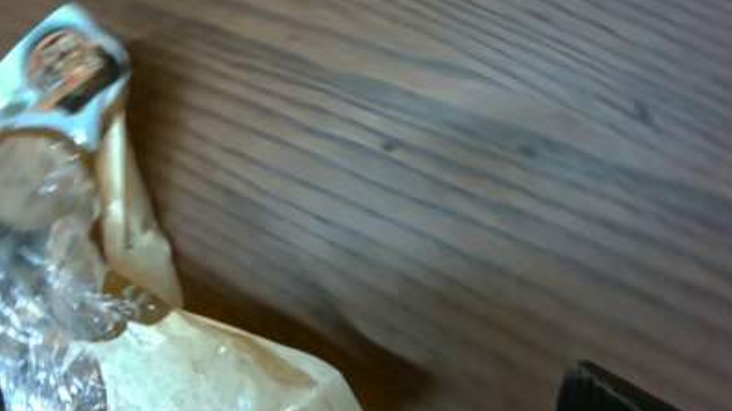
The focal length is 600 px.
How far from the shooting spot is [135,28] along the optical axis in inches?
8.99

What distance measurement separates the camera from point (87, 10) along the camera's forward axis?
23.1cm

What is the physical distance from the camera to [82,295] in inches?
7.39

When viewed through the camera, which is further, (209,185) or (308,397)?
(209,185)

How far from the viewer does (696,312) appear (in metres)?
0.203

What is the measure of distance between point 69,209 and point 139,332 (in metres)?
0.051

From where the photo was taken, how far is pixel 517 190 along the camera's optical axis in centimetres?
20.9

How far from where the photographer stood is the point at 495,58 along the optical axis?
20.9cm

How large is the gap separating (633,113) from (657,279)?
2.08 inches

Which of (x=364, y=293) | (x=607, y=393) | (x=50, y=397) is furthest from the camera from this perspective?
(x=364, y=293)

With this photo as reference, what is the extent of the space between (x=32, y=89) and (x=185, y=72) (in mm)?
57

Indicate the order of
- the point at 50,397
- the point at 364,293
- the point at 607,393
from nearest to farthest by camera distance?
the point at 607,393, the point at 50,397, the point at 364,293

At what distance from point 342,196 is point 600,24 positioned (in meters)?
0.102

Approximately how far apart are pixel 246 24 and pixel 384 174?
0.078m

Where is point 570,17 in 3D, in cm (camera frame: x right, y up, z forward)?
(6.6, 6.2, 20.5)

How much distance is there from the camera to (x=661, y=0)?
7.90 inches

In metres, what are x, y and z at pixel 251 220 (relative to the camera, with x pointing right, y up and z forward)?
(-0.044, -0.006, 0.224)

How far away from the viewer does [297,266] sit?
0.222 m

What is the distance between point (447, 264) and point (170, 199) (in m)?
0.108

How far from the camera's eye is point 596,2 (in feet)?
0.667

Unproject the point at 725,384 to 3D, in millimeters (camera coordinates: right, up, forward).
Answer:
(108, -54, 203)

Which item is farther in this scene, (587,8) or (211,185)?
(211,185)
